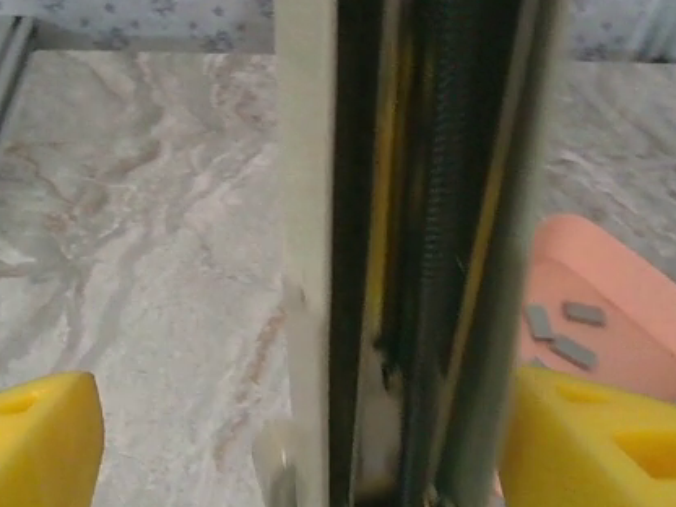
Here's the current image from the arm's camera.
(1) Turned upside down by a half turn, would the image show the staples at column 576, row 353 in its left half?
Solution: yes
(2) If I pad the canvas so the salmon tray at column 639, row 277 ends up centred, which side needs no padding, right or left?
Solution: left
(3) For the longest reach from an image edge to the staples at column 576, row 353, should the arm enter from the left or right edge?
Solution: left
